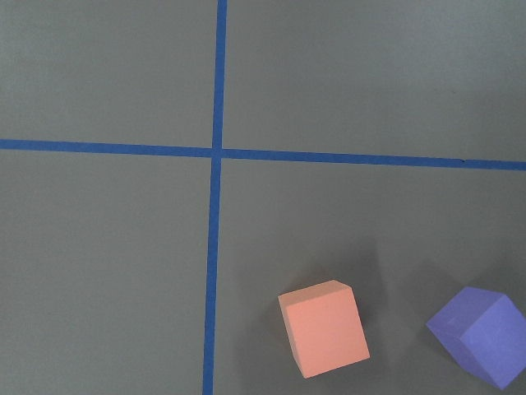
Seen from the camera, which direction should I sweep my arm to get from the purple block near column 481, row 327 over to the orange block near column 320, row 313: left or right?
A) left
B) right

A) left

To move the view from the purple block near column 481, row 327 over to the orange block near column 320, row 313, should the frame pan right or left?
A) left
B) right

A) left

